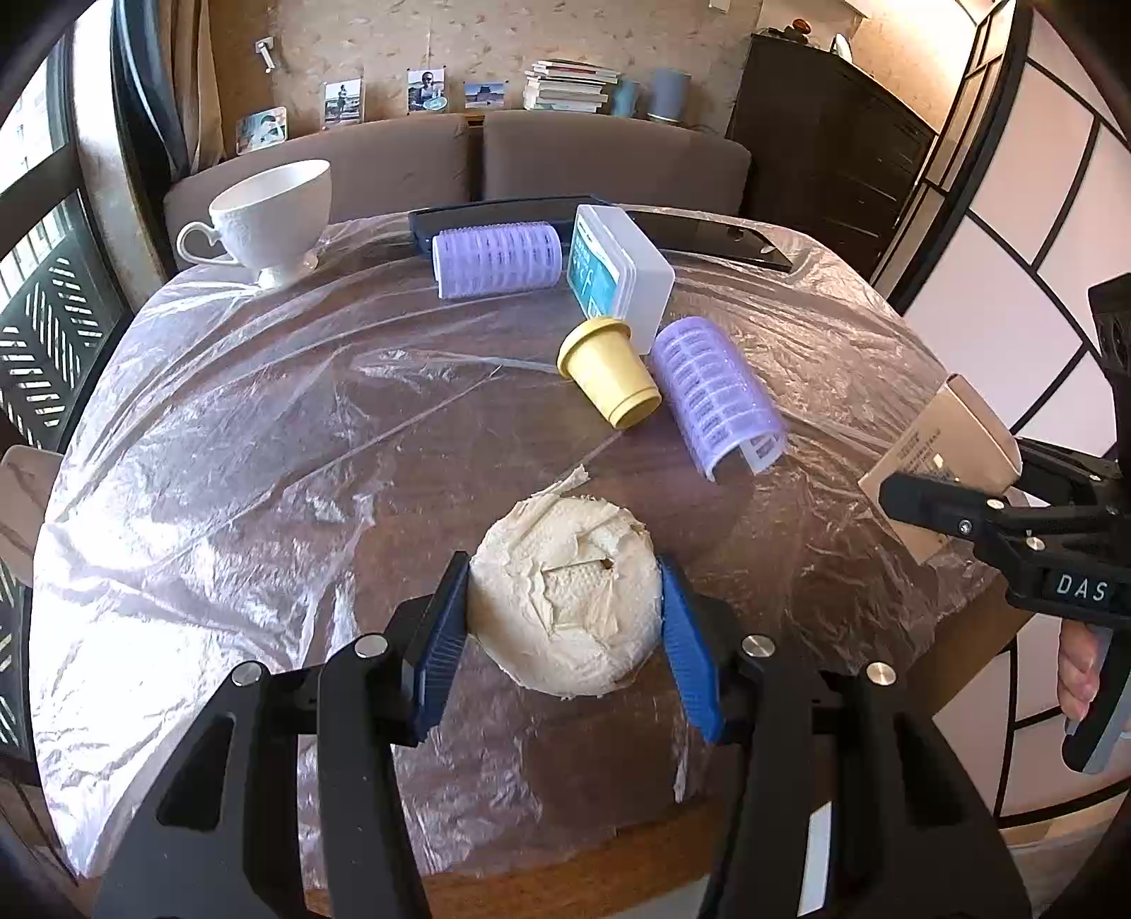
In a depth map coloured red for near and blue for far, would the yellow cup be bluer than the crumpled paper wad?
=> yes
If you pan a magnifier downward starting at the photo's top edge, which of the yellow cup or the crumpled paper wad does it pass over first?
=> the yellow cup
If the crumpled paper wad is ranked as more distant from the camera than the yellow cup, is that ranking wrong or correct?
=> wrong
